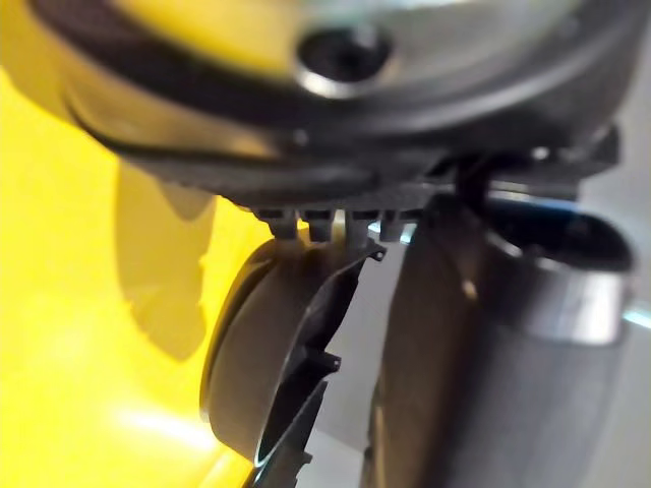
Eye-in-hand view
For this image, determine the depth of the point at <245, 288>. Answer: The point at <245, 288> sits about 15.9 centimetres away.
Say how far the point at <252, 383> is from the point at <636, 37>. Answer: Close to 18.8 centimetres.
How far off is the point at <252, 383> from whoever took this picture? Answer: Somewhere near 15.3 centimetres.
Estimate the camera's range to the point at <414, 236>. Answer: Roughly 6.3 centimetres.
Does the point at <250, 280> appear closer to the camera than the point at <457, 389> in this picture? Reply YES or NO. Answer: NO
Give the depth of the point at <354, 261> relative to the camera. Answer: 17.1 centimetres, roughly.
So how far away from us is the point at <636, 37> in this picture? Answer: Its depth is about 7.6 centimetres.
